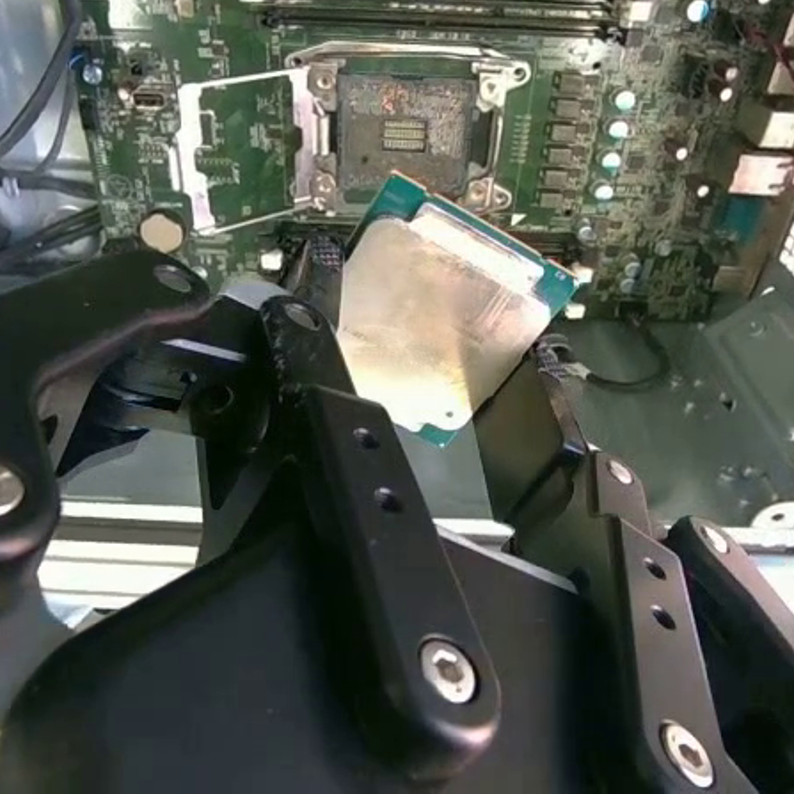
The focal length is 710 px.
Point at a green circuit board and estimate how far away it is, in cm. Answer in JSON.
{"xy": [531, 79], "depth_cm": 29.6}
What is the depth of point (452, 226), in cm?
13.4
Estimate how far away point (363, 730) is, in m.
0.060
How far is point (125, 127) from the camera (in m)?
0.312
